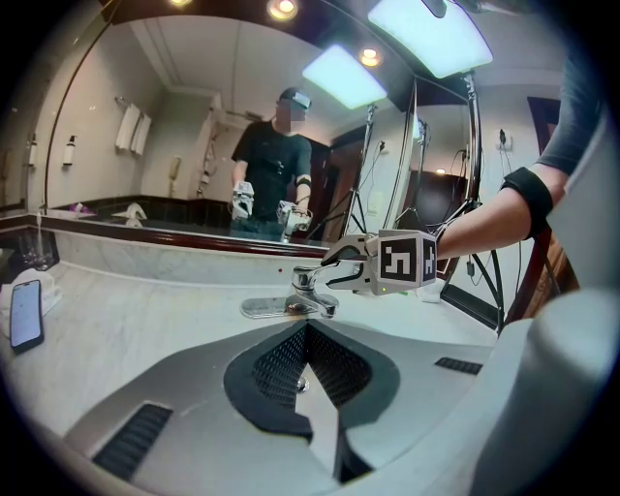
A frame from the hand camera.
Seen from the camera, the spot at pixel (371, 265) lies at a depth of 21.8 cm.
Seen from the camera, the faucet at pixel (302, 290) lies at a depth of 32.1 cm.
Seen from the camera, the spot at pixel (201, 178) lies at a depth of 157.6 cm.
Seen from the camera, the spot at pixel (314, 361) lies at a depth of 9.1 cm.
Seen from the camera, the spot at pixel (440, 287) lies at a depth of 51.5 cm.
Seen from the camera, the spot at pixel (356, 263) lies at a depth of 52.9 cm.
